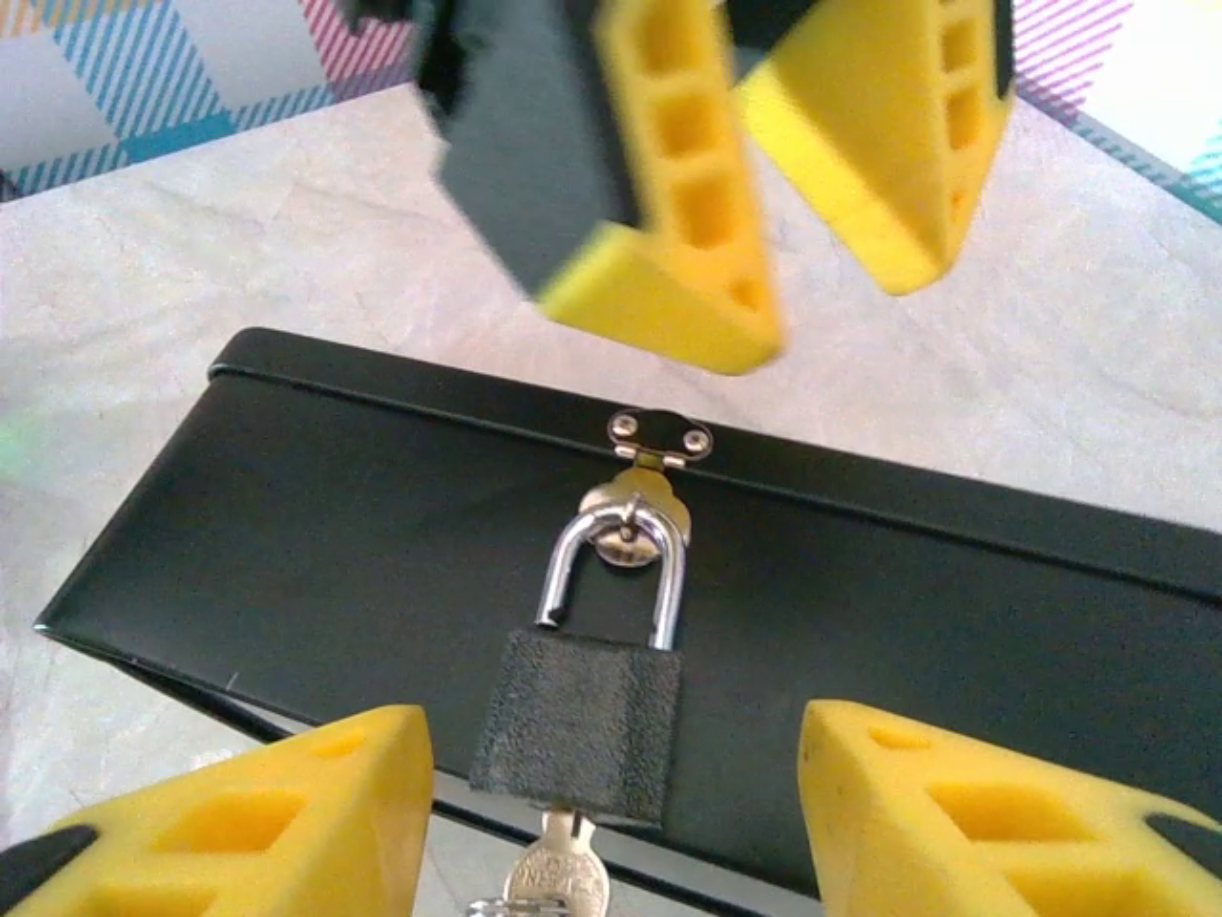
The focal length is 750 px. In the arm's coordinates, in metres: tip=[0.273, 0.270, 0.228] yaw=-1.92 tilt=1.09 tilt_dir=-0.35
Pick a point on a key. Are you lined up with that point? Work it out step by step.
Key: at (554, 885)
Going straight down, the gripper lands at: (617, 798)
Error right in the image: about -0.010 m
Error up in the image: about -0.011 m
Image right, in the arm's axes = (cos(yaw), sin(yaw)) = (cos(-1.92), sin(-1.92)) = (-0.342, -0.940)
Image up, in the arm's axes = (-sin(yaw), cos(yaw)) = (0.940, -0.342)
Move = error right * image right + error up * image up = -0.010 * (-0.342, -0.940) + (-0.011) * (0.940, -0.342) = (-0.007, 0.013) m
Target = tip + move = (0.273, 0.270) + (-0.007, 0.013) = (0.266, 0.283) m
Length of the move = sqrt((-0.007)^2 + 0.013^2) = 0.015 m
Lined up (within 0.02 m)? 0.015 < 0.02, so yes
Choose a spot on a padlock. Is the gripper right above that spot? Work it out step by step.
Padlock: at (579, 717)
Going straight down, the gripper lands at: (617, 798)
Error right in the image: about -0.006 m
Error up in the image: about 0.013 m
Image right, in the arm's axes = (cos(yaw), sin(yaw)) = (cos(-1.92), sin(-1.92)) = (-0.342, -0.940)
Image up, in the arm's axes = (-sin(yaw), cos(yaw)) = (0.940, -0.342)
Move = error right * image right + error up * image up = -0.006 * (-0.342, -0.940) + 0.013 * (0.940, -0.342) = (0.014, 0.001) m
Target = tip + move = (0.273, 0.270) + (0.014, 0.001) = (0.287, 0.271) m
Length of the move = sqrt(0.014^2 + 0.001^2) = 0.014 m
Lined up (within 0.02 m)? 0.014 < 0.02, so yes
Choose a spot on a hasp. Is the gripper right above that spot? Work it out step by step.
Hasp: at (655, 442)
Going straight down, the gripper lands at: (617, 798)
Error right in the image: about 0.010 m
Error up in the image: about 0.073 m
Image right, in the arm's axes = (cos(yaw), sin(yaw)) = (cos(-1.92), sin(-1.92)) = (-0.342, -0.940)
Image up, in the arm's axes = (-sin(yaw), cos(yaw)) = (0.940, -0.342)
Move = error right * image right + error up * image up = 0.010 * (-0.342, -0.940) + 0.073 * (0.940, -0.342) = (0.065, -0.034) m
Target = tip + move = (0.273, 0.270) + (0.065, -0.034) = (0.338, 0.236) m
Length of the move = sqrt(0.065^2 + (-0.034)^2) = 0.073 m
Lined up (within 0.02 m)? 0.073 >= 0.02, so no
